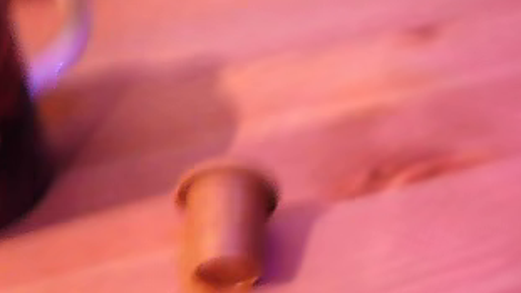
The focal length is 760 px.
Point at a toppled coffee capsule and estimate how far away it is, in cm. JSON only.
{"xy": [226, 200], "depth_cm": 22.2}
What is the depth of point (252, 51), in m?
0.308
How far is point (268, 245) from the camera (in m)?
0.230
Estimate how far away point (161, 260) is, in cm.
22.7
